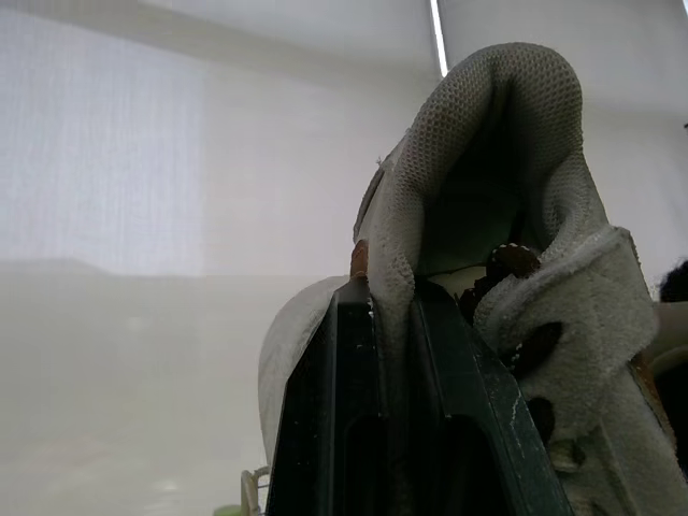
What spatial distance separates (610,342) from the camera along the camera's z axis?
7.2cm

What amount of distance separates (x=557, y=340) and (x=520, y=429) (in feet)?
0.072

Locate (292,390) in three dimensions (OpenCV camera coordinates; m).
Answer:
(-0.008, 0.020, 0.065)

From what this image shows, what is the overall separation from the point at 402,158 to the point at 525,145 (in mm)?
25

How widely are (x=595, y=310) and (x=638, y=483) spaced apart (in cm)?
3.1

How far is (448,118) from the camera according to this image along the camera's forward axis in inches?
3.05

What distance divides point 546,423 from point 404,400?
1.00 inches

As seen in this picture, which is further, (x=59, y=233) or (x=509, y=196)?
(x=59, y=233)

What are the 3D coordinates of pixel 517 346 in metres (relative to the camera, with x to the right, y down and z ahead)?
(0.032, 0.016, 0.078)

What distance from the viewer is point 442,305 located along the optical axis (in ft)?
0.251

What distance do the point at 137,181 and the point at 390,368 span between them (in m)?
0.826

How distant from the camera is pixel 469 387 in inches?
2.50

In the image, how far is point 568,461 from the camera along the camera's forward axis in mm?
76

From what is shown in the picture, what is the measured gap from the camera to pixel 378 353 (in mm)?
70

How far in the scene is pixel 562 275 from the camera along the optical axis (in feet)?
0.244

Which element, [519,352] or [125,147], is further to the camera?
[125,147]

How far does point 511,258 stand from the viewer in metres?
0.084

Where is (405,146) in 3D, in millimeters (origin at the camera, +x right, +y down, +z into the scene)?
(11, -21, 81)

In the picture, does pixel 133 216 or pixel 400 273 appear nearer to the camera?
pixel 400 273

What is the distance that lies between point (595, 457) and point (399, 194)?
0.059m

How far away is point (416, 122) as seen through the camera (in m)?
0.080
